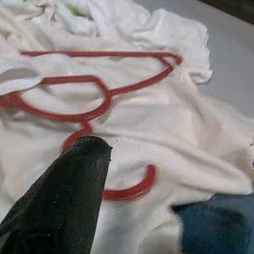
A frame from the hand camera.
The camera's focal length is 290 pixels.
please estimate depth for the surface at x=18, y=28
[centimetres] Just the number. 32.3
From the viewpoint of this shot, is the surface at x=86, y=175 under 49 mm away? no
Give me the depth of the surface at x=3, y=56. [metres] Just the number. 0.257
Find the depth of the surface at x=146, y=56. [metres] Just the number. 0.377
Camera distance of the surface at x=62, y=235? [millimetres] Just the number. 64
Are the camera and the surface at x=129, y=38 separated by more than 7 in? yes
